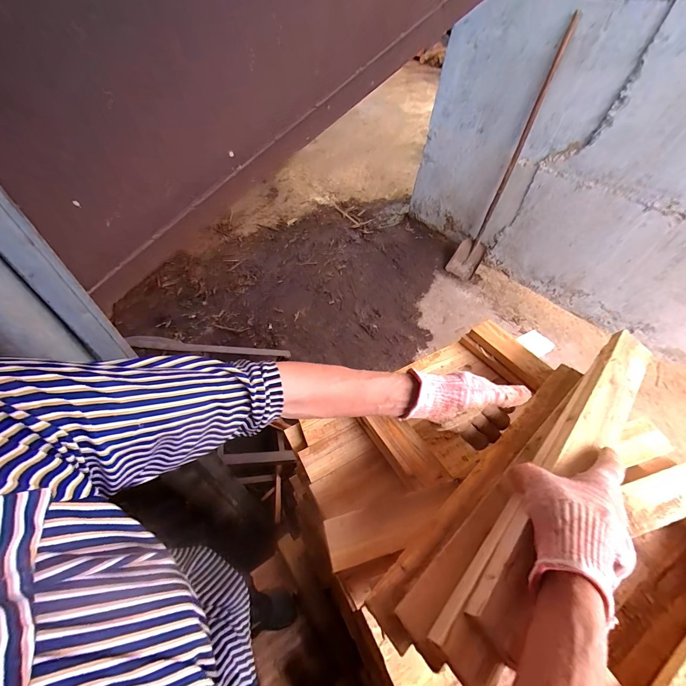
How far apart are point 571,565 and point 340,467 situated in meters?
0.306

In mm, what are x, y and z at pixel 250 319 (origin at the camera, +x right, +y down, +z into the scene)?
(-836, -217, 2846)

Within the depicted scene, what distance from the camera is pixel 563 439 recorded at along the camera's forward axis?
35.6 cm

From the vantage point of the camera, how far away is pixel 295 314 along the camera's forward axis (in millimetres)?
2900

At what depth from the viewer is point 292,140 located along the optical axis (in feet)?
2.184

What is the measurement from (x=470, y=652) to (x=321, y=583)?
40.26 inches

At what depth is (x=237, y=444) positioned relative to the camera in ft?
6.700

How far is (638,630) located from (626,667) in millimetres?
45

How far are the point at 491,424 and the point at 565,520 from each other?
0.206 m

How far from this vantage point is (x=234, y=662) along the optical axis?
378 millimetres

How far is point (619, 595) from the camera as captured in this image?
0.389 meters

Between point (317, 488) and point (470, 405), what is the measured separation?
0.248 metres

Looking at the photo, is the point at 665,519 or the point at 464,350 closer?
the point at 665,519

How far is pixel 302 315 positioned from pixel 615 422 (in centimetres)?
264.8

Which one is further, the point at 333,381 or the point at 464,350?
the point at 464,350

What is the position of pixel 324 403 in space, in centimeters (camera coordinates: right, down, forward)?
(-2.2, 7.3, 37.6)

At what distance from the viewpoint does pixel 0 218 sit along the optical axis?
458mm

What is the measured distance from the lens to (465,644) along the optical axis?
24.9 centimetres

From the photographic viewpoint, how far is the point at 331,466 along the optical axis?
0.477m

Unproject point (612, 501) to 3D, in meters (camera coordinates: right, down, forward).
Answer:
(0.230, 0.136, 0.268)

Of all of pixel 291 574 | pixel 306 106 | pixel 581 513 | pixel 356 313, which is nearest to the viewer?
pixel 581 513

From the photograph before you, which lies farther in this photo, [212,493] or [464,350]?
[212,493]

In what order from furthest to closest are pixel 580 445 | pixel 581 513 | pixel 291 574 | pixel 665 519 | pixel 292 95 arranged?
pixel 291 574 > pixel 292 95 > pixel 665 519 > pixel 580 445 > pixel 581 513
